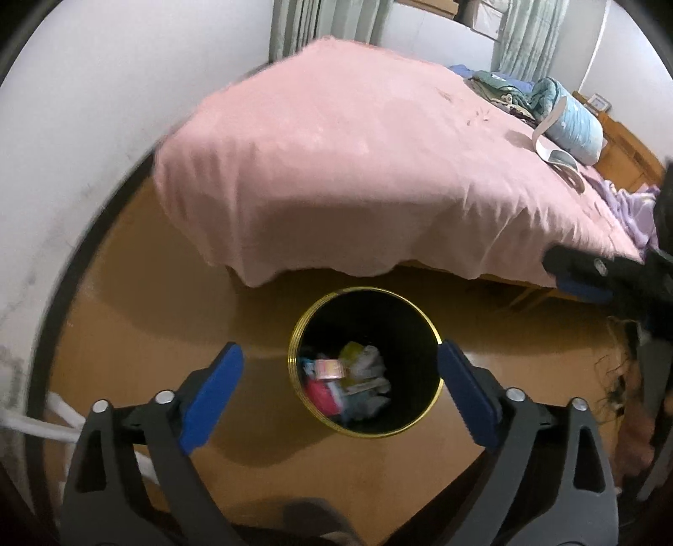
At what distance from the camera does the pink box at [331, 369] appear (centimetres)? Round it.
50

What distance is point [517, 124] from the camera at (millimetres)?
1027

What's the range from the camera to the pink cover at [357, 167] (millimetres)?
346

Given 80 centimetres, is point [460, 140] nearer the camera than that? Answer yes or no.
yes

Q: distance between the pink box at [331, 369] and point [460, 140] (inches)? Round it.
24

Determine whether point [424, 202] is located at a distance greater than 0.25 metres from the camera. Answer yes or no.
yes

